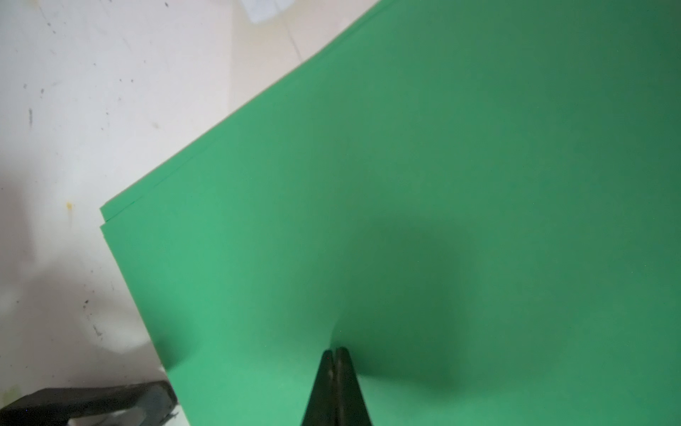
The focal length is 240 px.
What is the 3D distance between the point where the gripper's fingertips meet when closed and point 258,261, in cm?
5.0

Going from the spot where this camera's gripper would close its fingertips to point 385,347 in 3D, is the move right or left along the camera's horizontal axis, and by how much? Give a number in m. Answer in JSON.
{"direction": "right", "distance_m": 0.020}

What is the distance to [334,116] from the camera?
90 mm

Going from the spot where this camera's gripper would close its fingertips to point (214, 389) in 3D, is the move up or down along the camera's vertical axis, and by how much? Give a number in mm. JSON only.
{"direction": "down", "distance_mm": 30}

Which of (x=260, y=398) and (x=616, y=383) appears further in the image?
(x=260, y=398)

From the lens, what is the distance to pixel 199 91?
0.343 feet

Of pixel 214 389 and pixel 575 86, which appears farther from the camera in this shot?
pixel 214 389

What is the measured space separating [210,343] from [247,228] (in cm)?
6.0

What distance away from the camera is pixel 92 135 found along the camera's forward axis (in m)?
0.12

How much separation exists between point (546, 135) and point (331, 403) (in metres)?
0.10

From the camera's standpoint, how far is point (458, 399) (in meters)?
0.09

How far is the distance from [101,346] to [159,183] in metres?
0.11

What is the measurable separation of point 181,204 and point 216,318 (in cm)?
5.4

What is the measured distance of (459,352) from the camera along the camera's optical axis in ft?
0.29

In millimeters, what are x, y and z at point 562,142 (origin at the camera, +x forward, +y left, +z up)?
(72, -69, 23)

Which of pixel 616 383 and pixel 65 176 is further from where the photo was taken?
pixel 65 176

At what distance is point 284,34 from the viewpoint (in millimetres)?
92

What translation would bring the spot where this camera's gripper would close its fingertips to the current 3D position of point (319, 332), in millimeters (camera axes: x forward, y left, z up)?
(7, 7, 7)

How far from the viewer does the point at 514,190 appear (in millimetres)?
77

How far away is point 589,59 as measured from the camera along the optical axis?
68 millimetres

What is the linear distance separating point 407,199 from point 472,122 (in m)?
0.03

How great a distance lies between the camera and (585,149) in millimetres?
71

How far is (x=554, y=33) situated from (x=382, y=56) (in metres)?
0.05

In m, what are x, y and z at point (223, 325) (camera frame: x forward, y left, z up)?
(0.116, 0.054, -0.047)

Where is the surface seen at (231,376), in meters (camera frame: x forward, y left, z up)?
(0.119, 0.051, -0.071)
